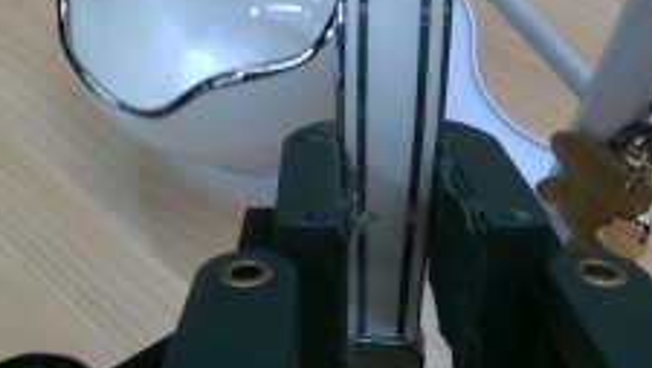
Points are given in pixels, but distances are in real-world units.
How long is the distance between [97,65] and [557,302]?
20.4 cm

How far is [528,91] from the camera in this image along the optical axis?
284 millimetres

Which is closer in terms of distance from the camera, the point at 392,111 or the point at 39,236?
the point at 392,111

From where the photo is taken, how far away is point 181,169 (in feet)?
0.893

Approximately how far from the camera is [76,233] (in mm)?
261

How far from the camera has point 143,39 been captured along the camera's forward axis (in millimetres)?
267

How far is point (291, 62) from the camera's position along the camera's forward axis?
183 millimetres

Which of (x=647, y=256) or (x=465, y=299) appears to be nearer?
(x=465, y=299)

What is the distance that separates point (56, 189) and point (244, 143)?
0.113 meters

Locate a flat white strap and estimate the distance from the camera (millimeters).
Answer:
(395, 128), 91 millimeters

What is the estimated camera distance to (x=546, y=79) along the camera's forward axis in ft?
0.941

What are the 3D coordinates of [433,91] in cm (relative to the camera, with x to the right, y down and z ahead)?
(1.5, -1.3, 8.8)

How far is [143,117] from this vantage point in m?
0.198

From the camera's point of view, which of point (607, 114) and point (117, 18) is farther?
point (117, 18)

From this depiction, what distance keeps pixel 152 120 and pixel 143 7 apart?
0.092 m

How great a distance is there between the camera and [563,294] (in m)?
0.069

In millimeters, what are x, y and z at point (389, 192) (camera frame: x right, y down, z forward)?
(10, 1, 95)
